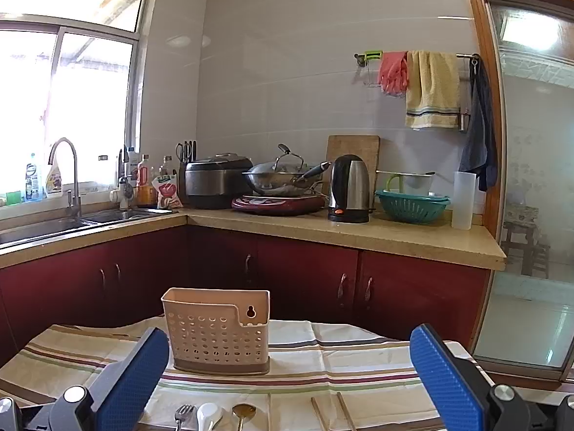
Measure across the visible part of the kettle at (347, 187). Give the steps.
Physical size ≈ 13.9 cm
Edge pixels: (329, 187), (369, 189)
Apparent size = √((369 - 329)² + (189 - 187)²) = 40 px
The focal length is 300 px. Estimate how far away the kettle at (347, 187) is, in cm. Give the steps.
Distance = focal length × physical size / apparent size = 300 × 13.9 / 40 = 104.2 cm
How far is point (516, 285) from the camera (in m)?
1.142
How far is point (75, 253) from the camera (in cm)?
75.3
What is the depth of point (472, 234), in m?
0.870
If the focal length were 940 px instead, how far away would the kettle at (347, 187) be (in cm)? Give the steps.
Distance = focal length × physical size / apparent size = 940 × 13.9 / 40 = 326.6 cm
